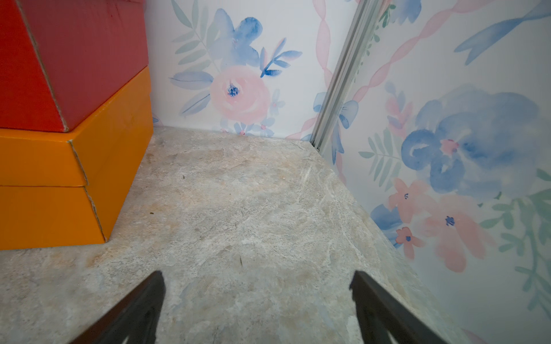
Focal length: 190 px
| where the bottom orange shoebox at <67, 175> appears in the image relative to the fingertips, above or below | above |
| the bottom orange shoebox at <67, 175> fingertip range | 17.1 centimetres |
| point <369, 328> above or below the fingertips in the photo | below |
